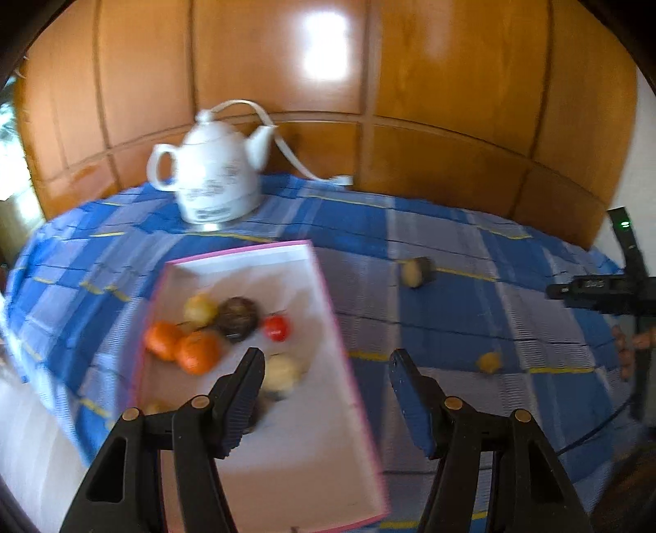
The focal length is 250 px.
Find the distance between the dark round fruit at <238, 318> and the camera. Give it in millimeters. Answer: 230 millimeters
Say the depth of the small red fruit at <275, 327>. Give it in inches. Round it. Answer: 9 inches
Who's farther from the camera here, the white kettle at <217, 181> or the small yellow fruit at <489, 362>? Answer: The white kettle
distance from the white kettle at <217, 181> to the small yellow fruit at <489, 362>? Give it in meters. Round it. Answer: 0.43 meters
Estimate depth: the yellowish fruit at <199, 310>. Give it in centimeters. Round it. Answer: 23 centimeters
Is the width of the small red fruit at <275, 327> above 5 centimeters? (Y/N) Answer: N
